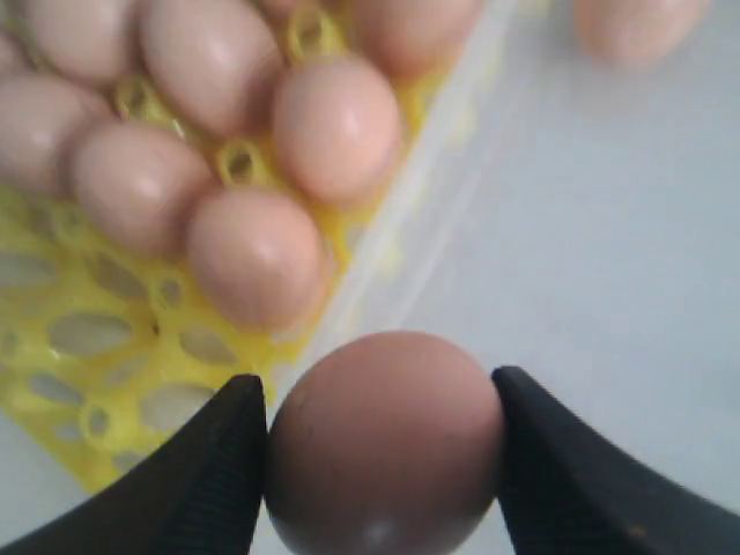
The spot at (143, 412): less than 50 centimeters from camera? True or false? True
Relative to the camera, is the brown egg @ (384, 457) farther off than the spot at (590, 394)? True or false? False
Are the camera and the spot at (322, 302) less than 10 centimeters apart? True or false? False
Camera-to-spot at (192, 258) range, in cm? Round it. Just the number. 17
how far away is the spot at (322, 302) from the brown egg @ (384, 457)
(Unit: cm) Round it. Just the number. 10
What depth would a depth sensor at the camera report for the spot at (128, 104), in cm? Round it. Just the number. 20
How far back from the lens is the spot at (222, 271), in cm? Round it. Just the number. 17
Quick one: depth of the spot at (222, 303), in cm? Round it. Just the number. 18
